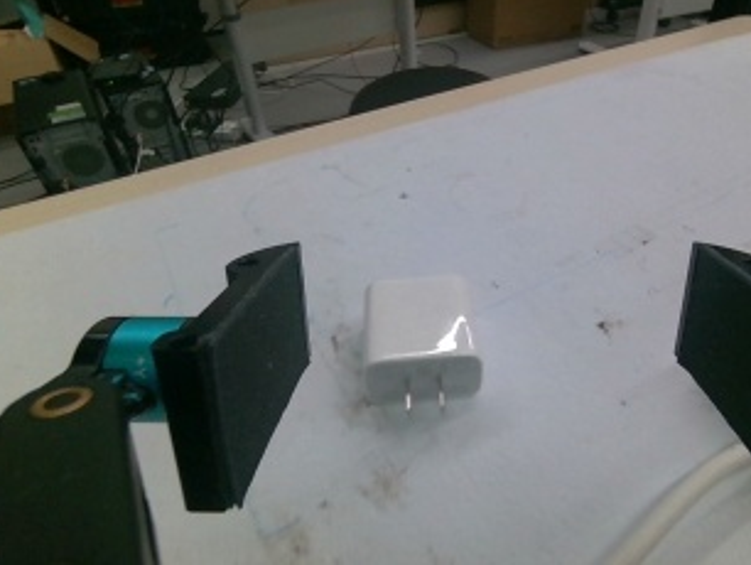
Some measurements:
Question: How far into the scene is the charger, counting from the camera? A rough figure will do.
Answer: 21 centimetres

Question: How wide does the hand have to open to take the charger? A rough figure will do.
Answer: 4 centimetres

